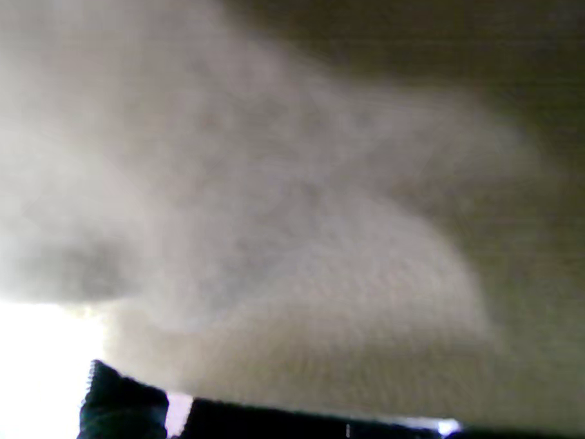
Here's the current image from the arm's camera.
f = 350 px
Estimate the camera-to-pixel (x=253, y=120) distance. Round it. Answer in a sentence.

Pixel (x=253, y=120) lies at roughly 6 cm from the camera.

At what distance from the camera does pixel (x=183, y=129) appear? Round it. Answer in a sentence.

Pixel (x=183, y=129) has a depth from the camera of 6 cm.

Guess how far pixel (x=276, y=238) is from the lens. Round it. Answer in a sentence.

The z-distance from the camera to pixel (x=276, y=238) is 7 cm.

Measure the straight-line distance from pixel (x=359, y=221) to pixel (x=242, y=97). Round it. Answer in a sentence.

The 3D distance between pixel (x=359, y=221) and pixel (x=242, y=97) comes to 3 cm.

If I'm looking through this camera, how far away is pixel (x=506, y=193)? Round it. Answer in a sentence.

From where the picture was taken, pixel (x=506, y=193) is about 6 cm away.

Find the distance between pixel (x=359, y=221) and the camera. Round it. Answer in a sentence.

The range from the camera to pixel (x=359, y=221) is 7 cm.

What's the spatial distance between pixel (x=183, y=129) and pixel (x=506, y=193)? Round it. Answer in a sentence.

distance from pixel (x=183, y=129) to pixel (x=506, y=193) is roughly 6 cm

